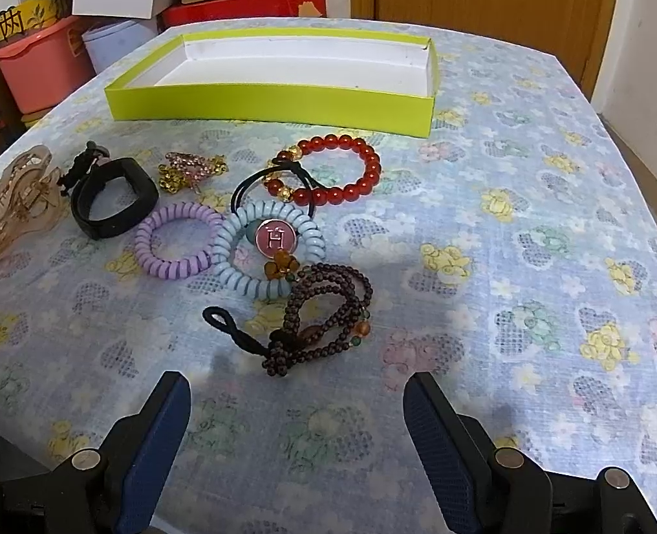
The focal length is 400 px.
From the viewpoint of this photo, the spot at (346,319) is 17.1 centimeters away.
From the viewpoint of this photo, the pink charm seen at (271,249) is 19.3 centimeters away.
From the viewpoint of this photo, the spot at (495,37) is 100.5 centimeters away.
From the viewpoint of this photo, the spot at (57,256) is 20.0 centimeters away.
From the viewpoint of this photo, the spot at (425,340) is 16.6 centimeters away.
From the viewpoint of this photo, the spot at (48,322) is 16.9 centimeters away.
